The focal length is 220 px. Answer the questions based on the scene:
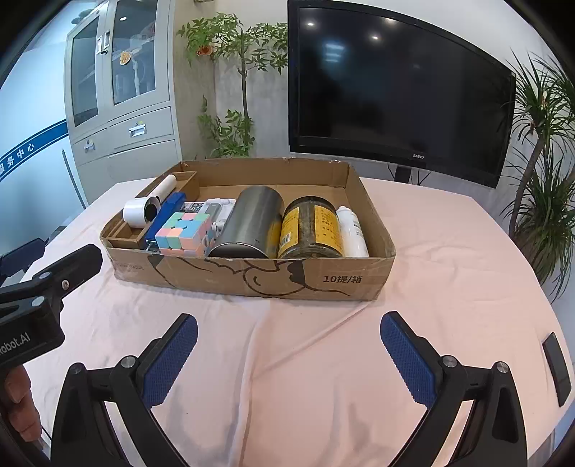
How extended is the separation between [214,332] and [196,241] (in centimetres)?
12.9

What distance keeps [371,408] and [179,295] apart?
0.319m

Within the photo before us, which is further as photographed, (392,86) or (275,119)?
(275,119)

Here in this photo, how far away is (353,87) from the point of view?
687 millimetres

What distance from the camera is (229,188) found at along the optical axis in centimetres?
58.0

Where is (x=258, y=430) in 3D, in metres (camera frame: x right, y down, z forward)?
(-0.033, 0.198, 0.177)

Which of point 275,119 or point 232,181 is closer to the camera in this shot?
point 232,181

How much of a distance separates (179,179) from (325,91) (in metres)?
0.665

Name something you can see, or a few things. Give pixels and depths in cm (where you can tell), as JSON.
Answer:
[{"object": "shallow cardboard box", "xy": [251, 280], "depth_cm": 29.4}, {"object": "yellow-labelled jar", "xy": [312, 230], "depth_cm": 31.1}, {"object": "white bottle", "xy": [352, 233], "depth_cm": 34.6}, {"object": "blue stapler", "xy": [165, 219]}, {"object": "white hair dryer", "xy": [142, 212], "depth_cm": 32.5}, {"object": "metal can", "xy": [251, 222], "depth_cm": 32.8}]

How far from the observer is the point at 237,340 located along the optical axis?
27.3 centimetres

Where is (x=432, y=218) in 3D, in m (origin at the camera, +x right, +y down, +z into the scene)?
(0.402, -0.083, 0.516)

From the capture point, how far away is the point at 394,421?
0.179 metres

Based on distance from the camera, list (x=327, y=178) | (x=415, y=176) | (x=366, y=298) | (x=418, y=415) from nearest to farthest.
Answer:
(x=418, y=415)
(x=366, y=298)
(x=327, y=178)
(x=415, y=176)

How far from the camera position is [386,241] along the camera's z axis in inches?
11.60

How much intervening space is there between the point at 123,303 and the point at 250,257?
0.242 metres

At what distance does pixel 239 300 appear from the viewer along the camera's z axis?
1.056ft

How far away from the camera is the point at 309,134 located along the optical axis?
0.850 meters

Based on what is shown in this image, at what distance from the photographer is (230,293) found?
31.7 centimetres
